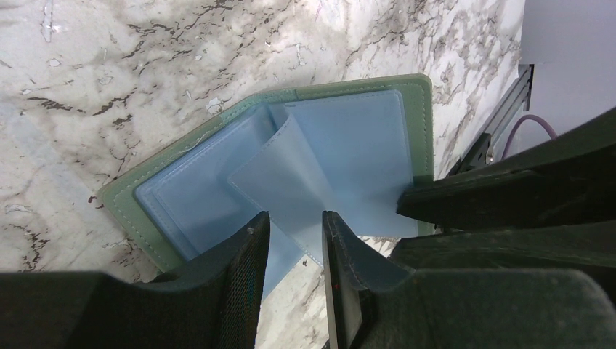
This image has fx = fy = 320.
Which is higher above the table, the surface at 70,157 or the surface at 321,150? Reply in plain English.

It's the surface at 321,150.

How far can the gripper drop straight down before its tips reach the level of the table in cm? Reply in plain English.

The tips are 3.3 centimeters up.

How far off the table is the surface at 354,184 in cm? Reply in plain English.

It's 4.2 centimeters up.

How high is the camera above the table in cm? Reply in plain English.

The camera is at 13.2 centimeters.

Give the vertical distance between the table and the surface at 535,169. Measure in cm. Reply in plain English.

It's 11.3 centimeters up.

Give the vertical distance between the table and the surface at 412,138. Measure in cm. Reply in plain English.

It's 6.9 centimeters up.

